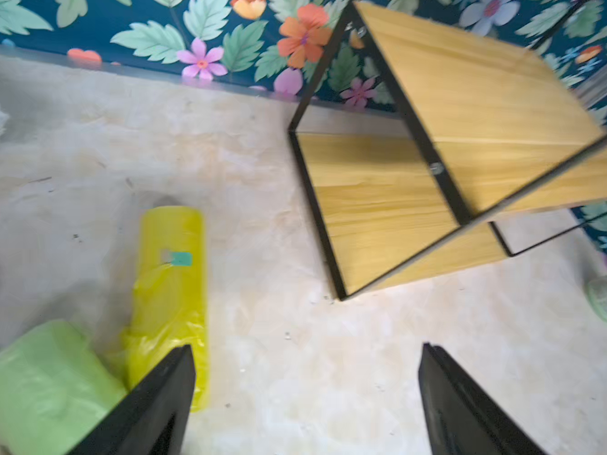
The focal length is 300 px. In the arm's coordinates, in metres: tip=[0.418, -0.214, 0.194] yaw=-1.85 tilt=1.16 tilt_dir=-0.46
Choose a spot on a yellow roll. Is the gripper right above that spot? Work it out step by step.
Yellow roll: at (168, 318)
Going straight down, the gripper lands at: (223, 406)
Gap right in the image ≈ -0.051 m
Gap up in the image ≈ 0.044 m
Image right, in the arm's axes = (cos(yaw), sin(yaw)) = (cos(-1.85), sin(-1.85)) = (-0.276, -0.961)
Image up, in the arm's axes = (-sin(yaw), cos(yaw)) = (0.961, -0.276)
Move = gap right · image right + gap up · image up = -0.051 · (-0.276, -0.961) + 0.044 · (0.961, -0.276) = (0.056, 0.037) m
Goal = tip + move = (0.418, -0.214) + (0.056, 0.037) = (0.474, -0.177) m
Distance to move = √(0.056² + 0.037²) = 0.067 m
Lined up (within 0.02 m)? 0.067 ≥ 0.02, so no
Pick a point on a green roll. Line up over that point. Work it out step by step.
Green roll: at (44, 392)
Going straight down, the gripper lands at: (223, 406)
Gap right in the image ≈ -0.104 m
Gap up in the image ≈ 0.001 m
Image right, in the arm's axes = (cos(yaw), sin(yaw)) = (cos(-1.85), sin(-1.85)) = (-0.276, -0.961)
Image up, in the arm's axes = (-sin(yaw), cos(yaw)) = (0.961, -0.276)
Move = gap right · image right + gap up · image up = -0.104 · (-0.276, -0.961) + 0.001 · (0.961, -0.276) = (0.030, 0.100) m
Goal = tip + move = (0.418, -0.214) + (0.030, 0.100) = (0.448, -0.114) m
Distance to move = √(0.030² + 0.100²) = 0.104 m
Lined up before the move (within 0.02 m)? 0.104 ≥ 0.02, so no
